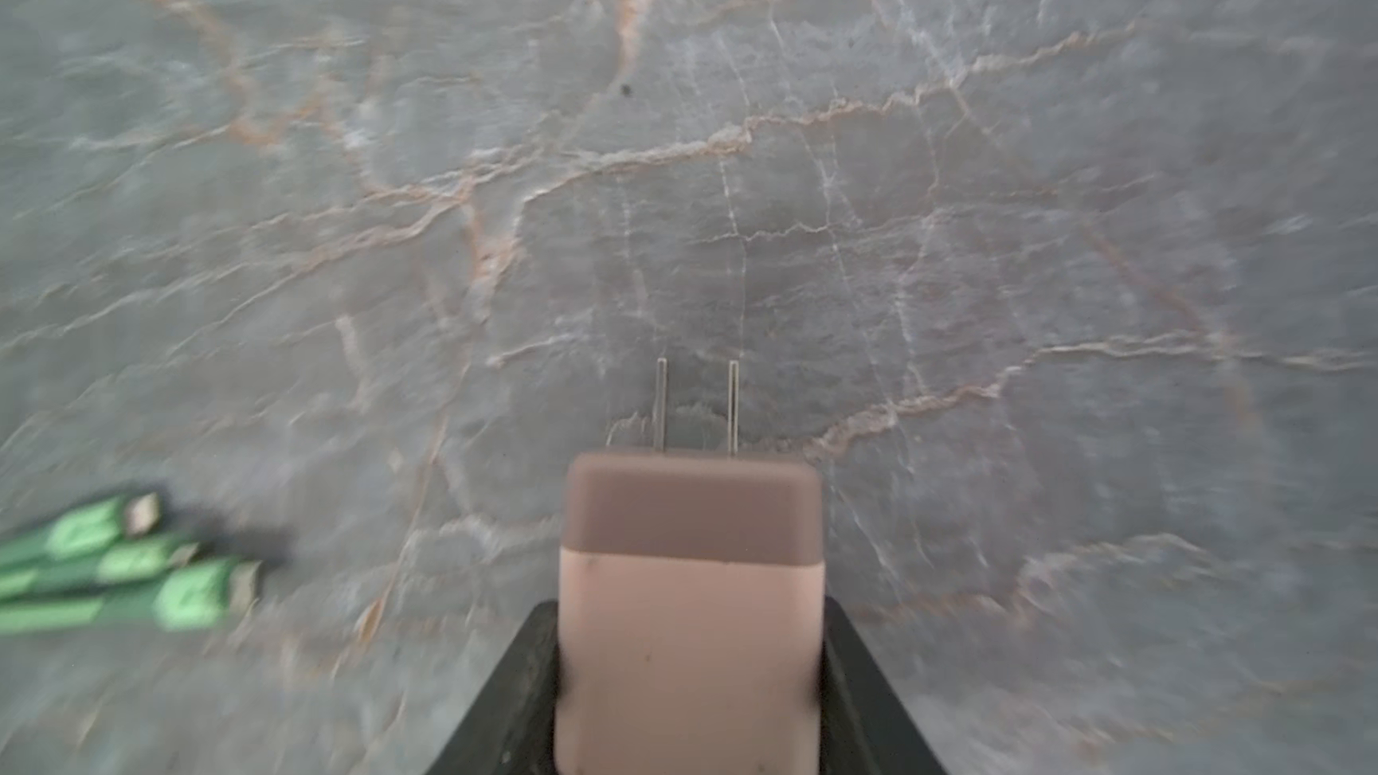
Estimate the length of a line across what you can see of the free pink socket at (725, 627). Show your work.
True size ≈ 3.7 cm
Edge pixels: (558, 622), (822, 631)
Apparent size = √((822 − 558)² + (631 − 622)²) = 264 px
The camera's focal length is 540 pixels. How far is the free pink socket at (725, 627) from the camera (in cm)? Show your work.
Distance = focal length × true size / apparent size = 540 × 3.7 / 264 = 7.6 cm
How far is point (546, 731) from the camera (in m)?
0.068
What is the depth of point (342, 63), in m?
0.142
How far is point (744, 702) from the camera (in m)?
0.073
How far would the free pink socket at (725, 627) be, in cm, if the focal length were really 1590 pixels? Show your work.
Distance = focal length × true size / apparent size = 1590 × 3.7 / 264 = 22.3 cm
